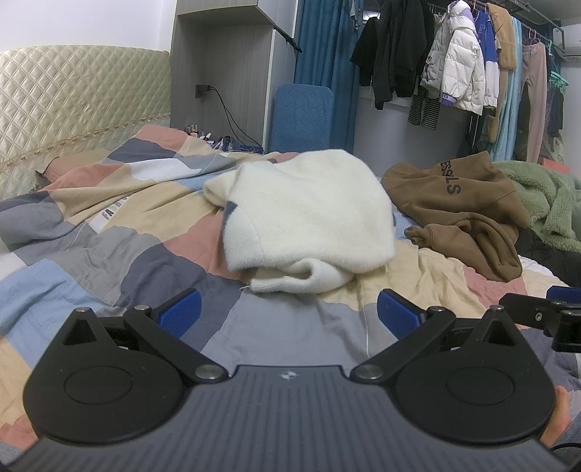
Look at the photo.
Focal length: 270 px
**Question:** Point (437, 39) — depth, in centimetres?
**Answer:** 136.2 centimetres or so.

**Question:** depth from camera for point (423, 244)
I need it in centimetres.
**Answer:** Roughly 53.8 centimetres.

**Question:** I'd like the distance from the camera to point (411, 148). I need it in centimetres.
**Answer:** The camera is 231.3 centimetres from point (411, 148).

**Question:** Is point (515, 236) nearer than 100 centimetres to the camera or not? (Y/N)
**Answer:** Y.

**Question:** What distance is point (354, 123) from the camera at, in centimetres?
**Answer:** Depth: 237.4 centimetres.

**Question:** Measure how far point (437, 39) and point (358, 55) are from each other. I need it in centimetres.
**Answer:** Just about 65.8 centimetres.

